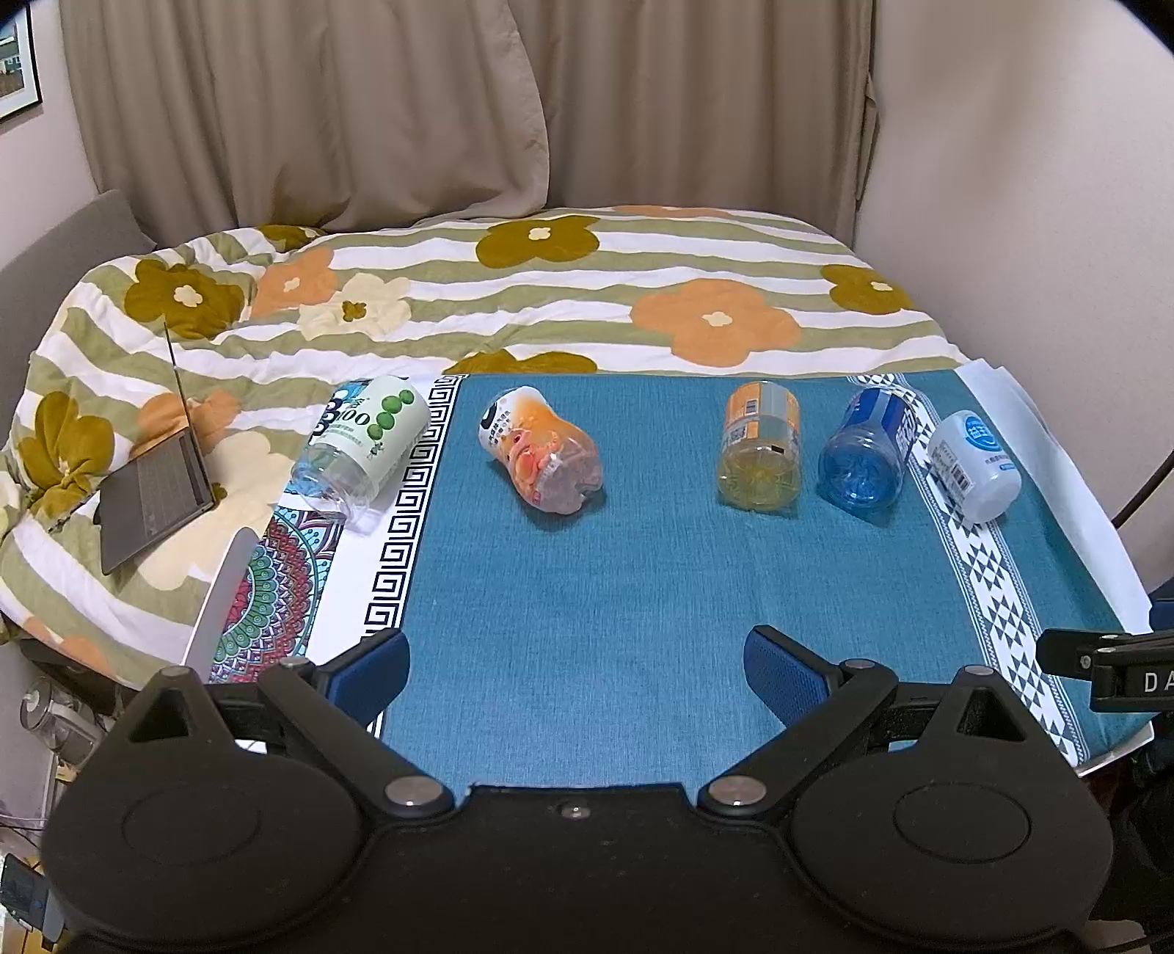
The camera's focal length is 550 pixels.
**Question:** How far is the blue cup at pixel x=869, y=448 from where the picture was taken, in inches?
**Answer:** about 13.2in

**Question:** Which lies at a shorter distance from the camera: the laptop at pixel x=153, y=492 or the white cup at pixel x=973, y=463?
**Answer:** the white cup

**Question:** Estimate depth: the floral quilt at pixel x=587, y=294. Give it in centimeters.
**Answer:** about 93.8cm

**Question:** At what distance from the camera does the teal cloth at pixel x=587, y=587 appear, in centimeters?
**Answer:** about 34.5cm

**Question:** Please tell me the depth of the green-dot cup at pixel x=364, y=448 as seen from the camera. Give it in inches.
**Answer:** about 14.2in

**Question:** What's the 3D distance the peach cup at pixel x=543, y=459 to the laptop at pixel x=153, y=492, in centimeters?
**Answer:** about 71.2cm

